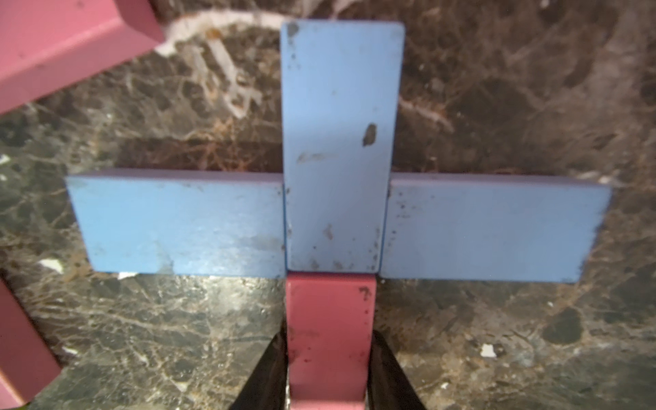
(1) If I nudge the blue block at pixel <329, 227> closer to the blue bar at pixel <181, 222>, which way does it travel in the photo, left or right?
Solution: left
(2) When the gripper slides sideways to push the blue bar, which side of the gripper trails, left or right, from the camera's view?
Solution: right
